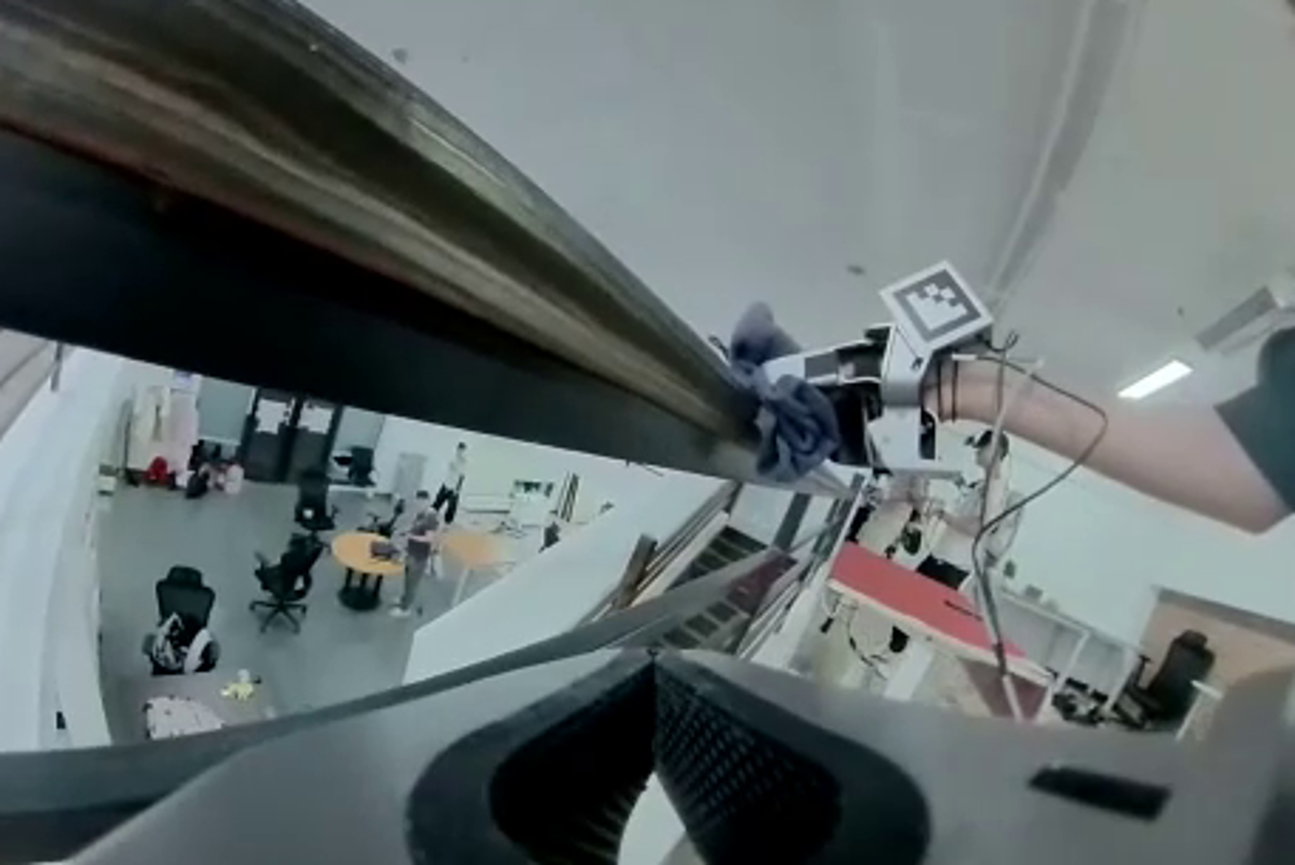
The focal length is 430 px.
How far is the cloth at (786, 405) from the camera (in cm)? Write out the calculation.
Actual span ~ 16.2 cm
Opposite edges: (758, 303), (805, 473)
Span in pixels = sqrt((805 - 758)**2 + (473 - 303)**2) = 176 px
Distance from the camera = focal length * actual span / span in pixels = 430 * 16.2 / 176 = 39.6 cm
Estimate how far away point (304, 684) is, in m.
3.381
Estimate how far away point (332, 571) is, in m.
5.438
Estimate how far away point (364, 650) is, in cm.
434.9
